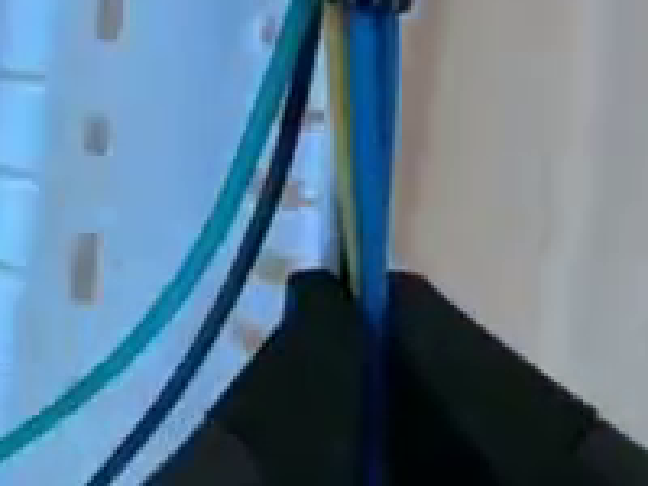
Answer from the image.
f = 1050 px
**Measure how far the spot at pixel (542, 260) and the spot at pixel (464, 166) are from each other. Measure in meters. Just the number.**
0.03

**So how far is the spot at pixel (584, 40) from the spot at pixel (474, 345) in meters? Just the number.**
0.15

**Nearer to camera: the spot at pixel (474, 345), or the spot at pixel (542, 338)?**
spot at pixel (474, 345)

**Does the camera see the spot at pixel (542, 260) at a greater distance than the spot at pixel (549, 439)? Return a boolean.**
True

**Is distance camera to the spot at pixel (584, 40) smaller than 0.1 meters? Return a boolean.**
False

